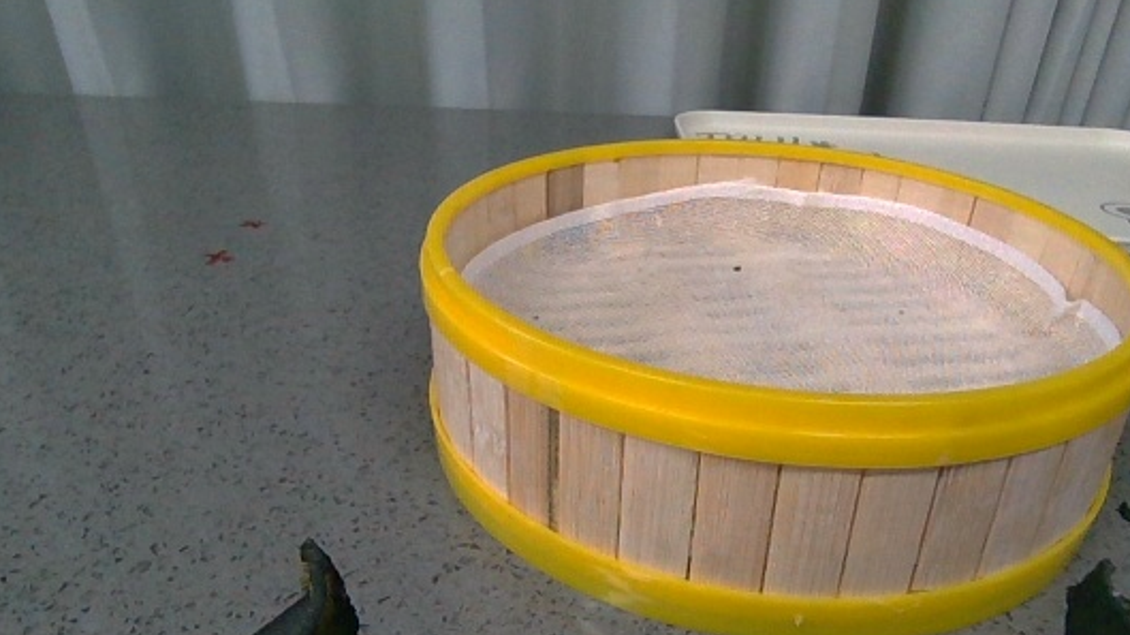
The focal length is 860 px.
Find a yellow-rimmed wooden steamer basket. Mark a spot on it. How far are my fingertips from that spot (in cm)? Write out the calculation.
Where the fingertips would meet: pixel (701, 611), depth ~ 10.2 cm
Yellow-rimmed wooden steamer basket: pixel (720, 505), depth ~ 18.7 cm
Forward = object depth - fingertip depth = 18.7 - 10.2 = 8.5 cm
Right of the fingertips ~ 1.2 cm
Down from the fingertips ~ -0.5 cm
Distance = sqrt(forward**2 + right**2 + down**2) = sqrt(8.5**2 + 1.2**2 + (-0.5)**2) = 8.6 cm
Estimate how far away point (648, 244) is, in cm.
34.6
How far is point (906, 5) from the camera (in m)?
0.691
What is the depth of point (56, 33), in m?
0.664
